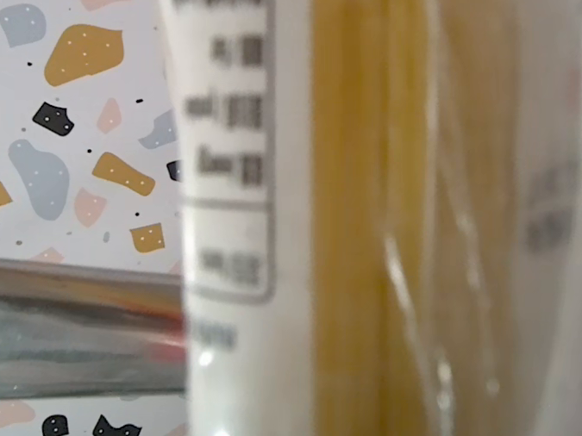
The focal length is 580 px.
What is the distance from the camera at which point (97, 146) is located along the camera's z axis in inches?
19.46

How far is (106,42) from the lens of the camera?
470mm

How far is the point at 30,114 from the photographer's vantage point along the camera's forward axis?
472mm

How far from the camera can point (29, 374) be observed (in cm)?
13.9

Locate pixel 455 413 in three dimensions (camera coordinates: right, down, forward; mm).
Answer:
(17, 18, 63)

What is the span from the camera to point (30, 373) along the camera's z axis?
13.9 cm

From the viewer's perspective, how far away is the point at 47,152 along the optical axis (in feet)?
1.593

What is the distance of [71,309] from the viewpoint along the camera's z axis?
0.446 ft

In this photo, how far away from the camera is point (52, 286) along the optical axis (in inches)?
5.33

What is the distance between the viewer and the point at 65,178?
0.496 meters
